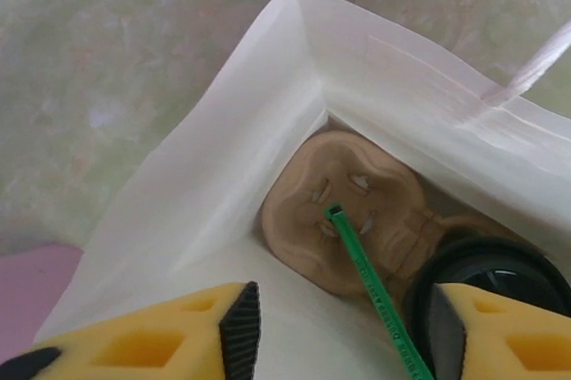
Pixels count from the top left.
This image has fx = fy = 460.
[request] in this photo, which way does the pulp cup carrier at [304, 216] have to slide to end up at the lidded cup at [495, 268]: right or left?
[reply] right
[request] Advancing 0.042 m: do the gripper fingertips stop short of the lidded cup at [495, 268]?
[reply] Yep.
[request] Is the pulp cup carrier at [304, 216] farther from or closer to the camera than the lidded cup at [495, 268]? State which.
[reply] farther
